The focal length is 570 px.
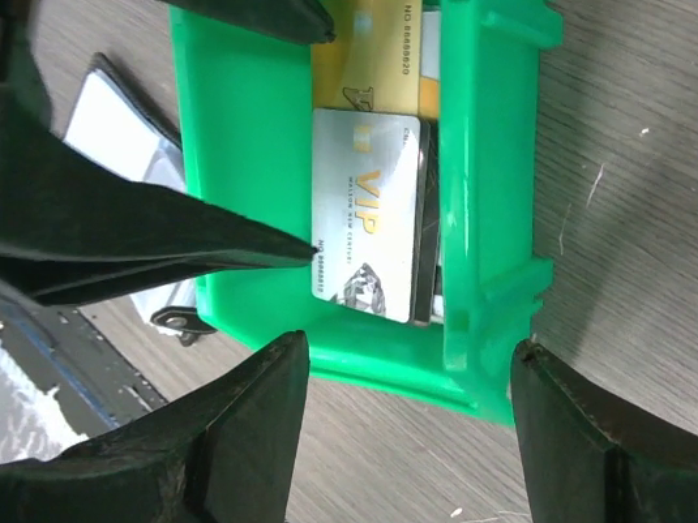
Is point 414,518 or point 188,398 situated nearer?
point 188,398

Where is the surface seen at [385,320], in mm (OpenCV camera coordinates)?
(17, 27, 254)

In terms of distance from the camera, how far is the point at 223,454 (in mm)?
88

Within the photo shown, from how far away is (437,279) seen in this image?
23.1 centimetres

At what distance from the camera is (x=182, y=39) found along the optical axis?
8.19 inches

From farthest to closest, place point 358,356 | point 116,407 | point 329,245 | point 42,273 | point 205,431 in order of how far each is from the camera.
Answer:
point 116,407 → point 329,245 → point 358,356 → point 42,273 → point 205,431

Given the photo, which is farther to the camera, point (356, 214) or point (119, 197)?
point (356, 214)

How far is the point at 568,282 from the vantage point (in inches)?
8.49

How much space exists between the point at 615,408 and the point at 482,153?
3.51 inches

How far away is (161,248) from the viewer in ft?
0.434

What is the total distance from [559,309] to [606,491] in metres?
0.158

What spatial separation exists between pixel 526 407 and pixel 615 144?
120 mm

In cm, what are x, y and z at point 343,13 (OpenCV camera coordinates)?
(-0.1, -9.9, 23.0)

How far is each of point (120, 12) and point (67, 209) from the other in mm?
294

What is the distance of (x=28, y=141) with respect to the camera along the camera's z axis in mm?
94

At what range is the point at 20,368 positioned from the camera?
521 mm

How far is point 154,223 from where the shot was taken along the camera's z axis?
5.14 inches

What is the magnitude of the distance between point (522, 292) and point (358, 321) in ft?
0.289

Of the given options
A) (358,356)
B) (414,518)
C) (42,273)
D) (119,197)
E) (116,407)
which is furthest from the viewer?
(116,407)

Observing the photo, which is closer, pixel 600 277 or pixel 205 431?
pixel 205 431

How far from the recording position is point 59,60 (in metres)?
0.402

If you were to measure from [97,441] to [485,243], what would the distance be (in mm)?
121

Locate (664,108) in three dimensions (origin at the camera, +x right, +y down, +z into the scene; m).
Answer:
(0.109, -0.053, 0.185)
